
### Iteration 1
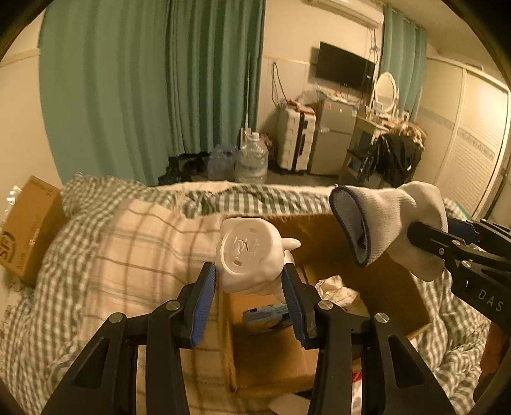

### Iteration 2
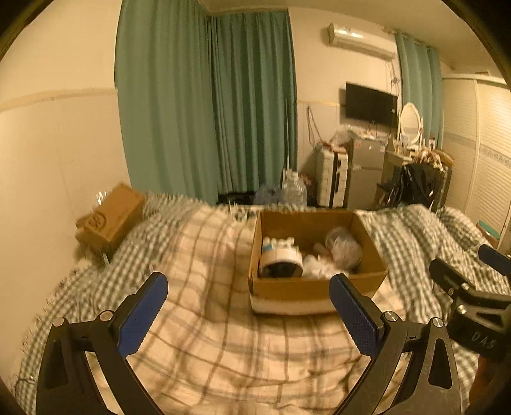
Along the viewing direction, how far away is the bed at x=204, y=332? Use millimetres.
273
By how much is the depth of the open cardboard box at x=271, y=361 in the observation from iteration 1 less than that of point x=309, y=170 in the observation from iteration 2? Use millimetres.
2032
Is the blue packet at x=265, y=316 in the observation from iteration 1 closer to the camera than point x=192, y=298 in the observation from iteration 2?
yes
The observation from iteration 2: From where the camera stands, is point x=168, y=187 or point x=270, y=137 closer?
point x=168, y=187
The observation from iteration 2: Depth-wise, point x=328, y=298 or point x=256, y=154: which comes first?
point x=328, y=298
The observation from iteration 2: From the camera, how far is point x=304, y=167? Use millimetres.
2238
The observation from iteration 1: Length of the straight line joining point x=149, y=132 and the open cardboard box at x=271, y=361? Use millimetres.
1627
